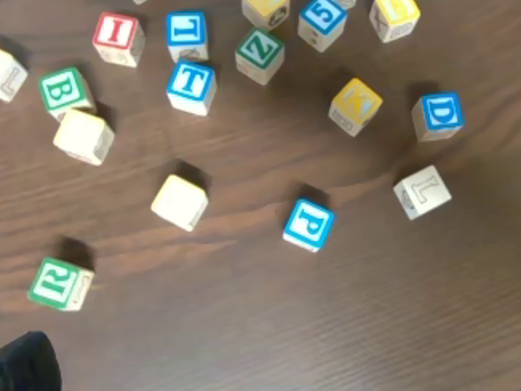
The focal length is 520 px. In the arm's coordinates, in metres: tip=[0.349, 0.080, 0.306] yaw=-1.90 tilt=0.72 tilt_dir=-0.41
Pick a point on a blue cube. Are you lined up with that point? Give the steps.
Blue cube: pixel (309, 224)
Where the gripper would land, going straight down: (282, 345)
Offset right in the image ≈ 0.018 m
Offset up in the image ≈ 0.086 m
Image right, in the arm's axes = (cos(yaw), sin(yaw)) = (cos(-1.90), sin(-1.90)) = (-0.323, -0.946)
Image up, in the arm's axes = (-sin(yaw), cos(yaw)) = (0.946, -0.323)
Move = offset right · image right + offset up · image up = 0.018 · (-0.323, -0.946) + 0.086 · (0.946, -0.323) = (0.076, -0.045) m
New position = tip + move = (0.349, 0.080) + (0.076, -0.045) = (0.425, 0.035) m
Length of the move = √(0.076² + (-0.045)²) = 0.088 m
Lined up (within 0.02 m)? 0.088 ≥ 0.02, so no
